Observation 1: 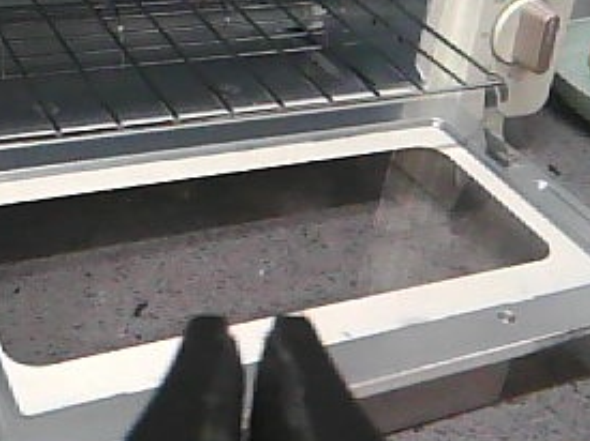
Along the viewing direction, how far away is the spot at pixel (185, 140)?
From the viewpoint of this photo, the spot at pixel (185, 140) is 45.5 centimeters away.
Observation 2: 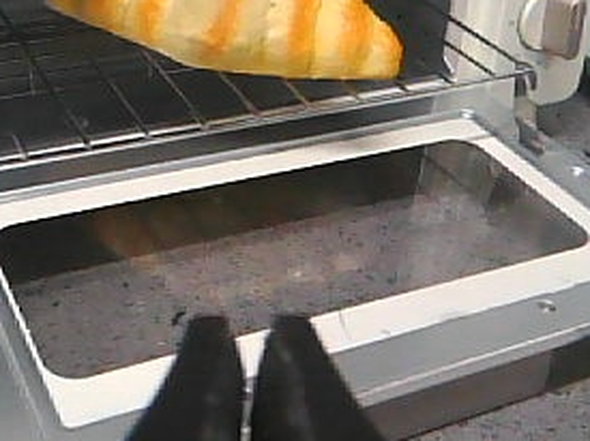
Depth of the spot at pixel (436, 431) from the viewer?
The depth of the spot at pixel (436, 431) is 37.8 centimeters.
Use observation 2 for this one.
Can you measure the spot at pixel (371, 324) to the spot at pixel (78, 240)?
As the crow flies, the spot at pixel (371, 324) to the spot at pixel (78, 240) is 14.9 centimeters.
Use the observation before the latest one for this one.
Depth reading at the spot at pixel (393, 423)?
The estimated depth of the spot at pixel (393, 423) from the camera is 37.7 centimeters.
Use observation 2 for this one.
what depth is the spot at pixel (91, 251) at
The scene depth at the spot at pixel (91, 251) is 45.0 centimeters.
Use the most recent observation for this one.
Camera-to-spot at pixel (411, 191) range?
By my estimate, the spot at pixel (411, 191) is 51.2 centimeters from the camera.
